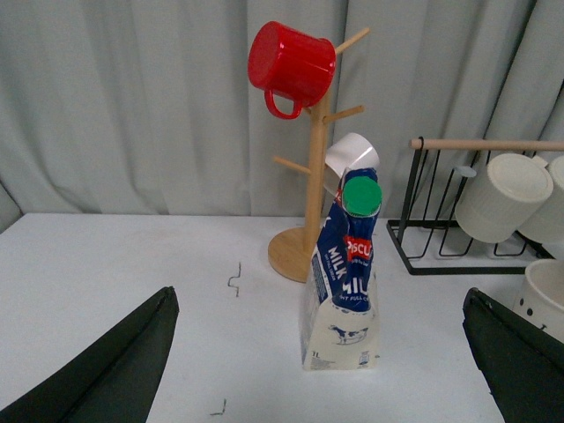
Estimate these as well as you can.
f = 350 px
The camera depth at the milk near (x=344, y=291) is 25.7 cm.
Relative to the camera, point (x=211, y=39) sits at a depth of 44.8 cm.
The camera is separated from point (x=216, y=171) by 56.1 cm.
The cup near (x=546, y=300) appears at a camera distance of 33.8 cm.
The distance from the camera to point (x=493, y=341) comes out to 8.7 cm.
Between point (x=446, y=43) and point (x=147, y=159), the one that lies farther from the camera is point (x=147, y=159).
The camera sees point (x=337, y=372) at a depth of 37.0 cm.
